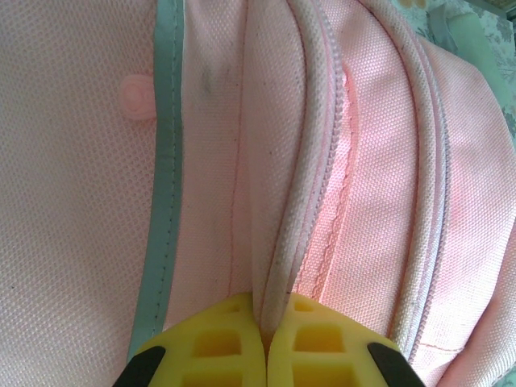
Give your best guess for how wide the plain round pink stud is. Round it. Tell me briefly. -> 1cm or so.
